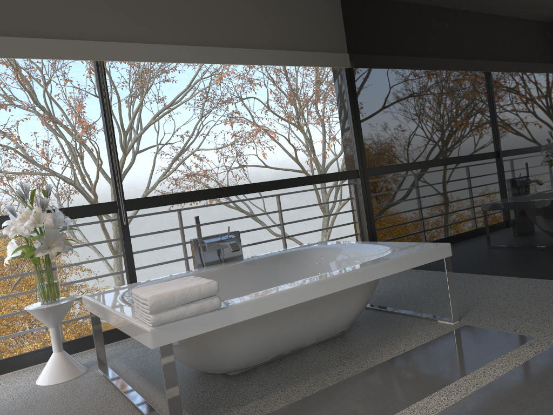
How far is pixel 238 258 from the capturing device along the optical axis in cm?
373

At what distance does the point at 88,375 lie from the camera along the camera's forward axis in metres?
3.02

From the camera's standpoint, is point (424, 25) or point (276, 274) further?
point (424, 25)

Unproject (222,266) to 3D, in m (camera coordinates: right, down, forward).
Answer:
(-0.39, 0.46, 3.45)

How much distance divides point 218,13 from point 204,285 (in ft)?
10.1

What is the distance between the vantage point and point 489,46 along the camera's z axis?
12.6 ft

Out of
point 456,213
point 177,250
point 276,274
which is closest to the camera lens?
point 276,274

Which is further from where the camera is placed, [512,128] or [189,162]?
[189,162]

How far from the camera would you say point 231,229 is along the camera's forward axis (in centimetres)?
582

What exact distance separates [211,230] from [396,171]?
2224 mm

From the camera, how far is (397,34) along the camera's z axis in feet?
15.1

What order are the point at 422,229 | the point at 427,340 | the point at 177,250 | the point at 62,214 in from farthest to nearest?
the point at 177,250 > the point at 422,229 > the point at 62,214 > the point at 427,340

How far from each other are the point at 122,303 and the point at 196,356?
0.49 metres

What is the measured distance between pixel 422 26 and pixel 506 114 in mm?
1166

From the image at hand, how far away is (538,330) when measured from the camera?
8.79 feet

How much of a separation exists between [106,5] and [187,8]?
0.69 m

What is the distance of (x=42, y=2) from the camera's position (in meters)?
3.54

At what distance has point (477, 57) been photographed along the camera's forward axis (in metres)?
3.95

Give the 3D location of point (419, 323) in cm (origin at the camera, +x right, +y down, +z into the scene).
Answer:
(93, 78, 311)

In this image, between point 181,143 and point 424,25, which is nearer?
point 424,25

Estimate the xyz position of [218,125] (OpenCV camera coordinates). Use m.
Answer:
(-0.74, -0.98, 6.07)

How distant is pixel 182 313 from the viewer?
78.7 inches

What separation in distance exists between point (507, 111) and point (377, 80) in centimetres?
145
